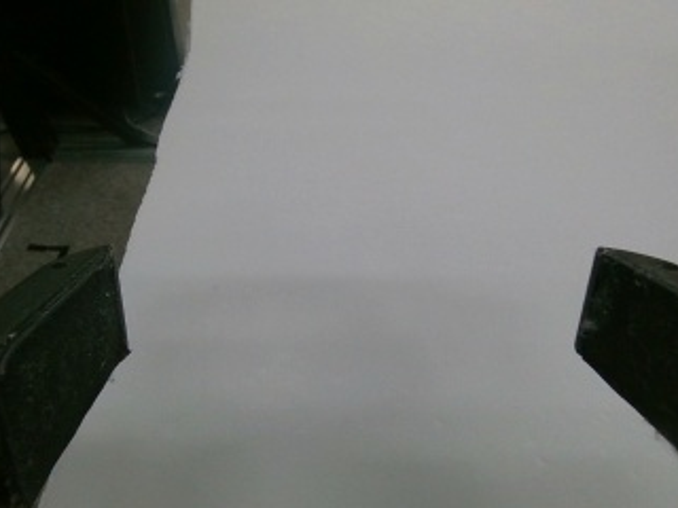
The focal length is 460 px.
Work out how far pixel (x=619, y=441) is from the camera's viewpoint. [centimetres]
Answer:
15
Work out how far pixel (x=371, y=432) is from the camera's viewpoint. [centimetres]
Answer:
15
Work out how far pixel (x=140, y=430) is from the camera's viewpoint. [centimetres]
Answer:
14
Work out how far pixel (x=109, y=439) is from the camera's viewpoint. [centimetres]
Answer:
14
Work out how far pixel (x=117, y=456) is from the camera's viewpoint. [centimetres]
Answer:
14
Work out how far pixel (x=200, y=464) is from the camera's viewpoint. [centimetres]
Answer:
14
